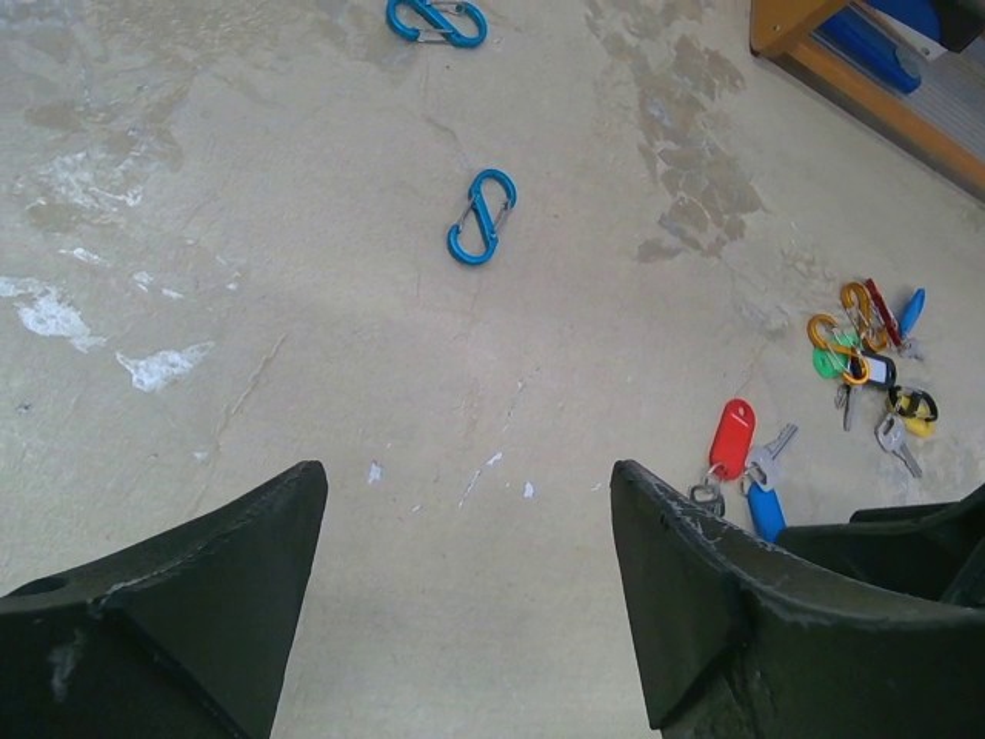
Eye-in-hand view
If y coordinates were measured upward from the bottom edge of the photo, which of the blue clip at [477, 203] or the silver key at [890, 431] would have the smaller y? the silver key
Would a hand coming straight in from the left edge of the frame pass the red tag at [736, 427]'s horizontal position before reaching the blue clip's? no
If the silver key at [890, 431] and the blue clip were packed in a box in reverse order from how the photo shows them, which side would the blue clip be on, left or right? right
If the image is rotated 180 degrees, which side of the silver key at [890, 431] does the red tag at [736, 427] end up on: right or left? right
